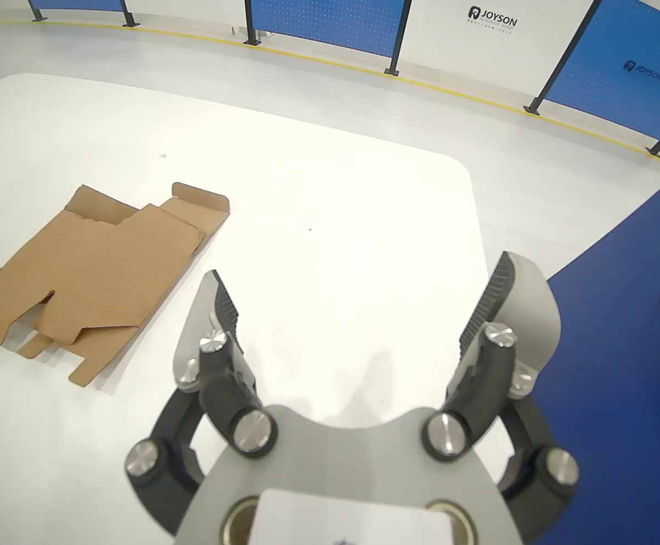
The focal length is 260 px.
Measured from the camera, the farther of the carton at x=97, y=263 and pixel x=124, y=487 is the carton at x=97, y=263.
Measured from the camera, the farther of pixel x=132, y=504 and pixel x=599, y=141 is pixel x=599, y=141.
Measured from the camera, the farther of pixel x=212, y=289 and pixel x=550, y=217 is pixel x=550, y=217.
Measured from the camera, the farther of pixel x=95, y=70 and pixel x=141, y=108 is pixel x=95, y=70.
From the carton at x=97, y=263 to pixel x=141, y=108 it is 365 mm.
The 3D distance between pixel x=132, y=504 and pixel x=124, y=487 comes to 12 mm.
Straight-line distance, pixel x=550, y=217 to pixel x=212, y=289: 2026 mm.
